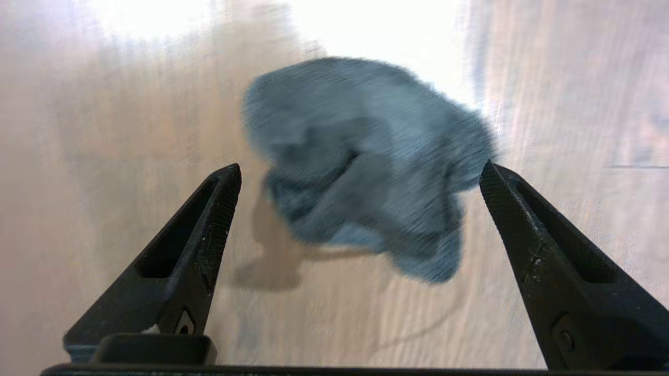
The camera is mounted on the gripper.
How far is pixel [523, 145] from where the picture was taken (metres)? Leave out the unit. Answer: 0.236
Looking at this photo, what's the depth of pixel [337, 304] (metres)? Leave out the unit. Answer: 0.271
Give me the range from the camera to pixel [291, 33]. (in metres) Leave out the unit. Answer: 0.215
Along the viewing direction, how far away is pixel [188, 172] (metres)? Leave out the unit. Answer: 0.240
